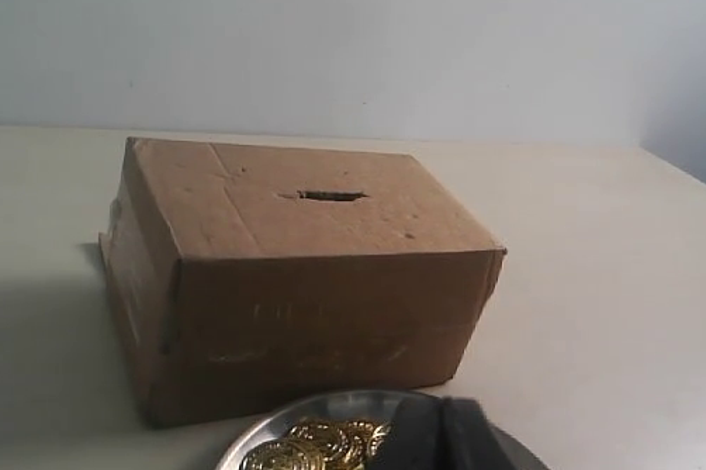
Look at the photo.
**Question:** Can you estimate how wide the box actually is?
**Answer:** 15.6 centimetres.

**Question:** What is the longest measurement of the box?
**Answer:** 22.6 centimetres.

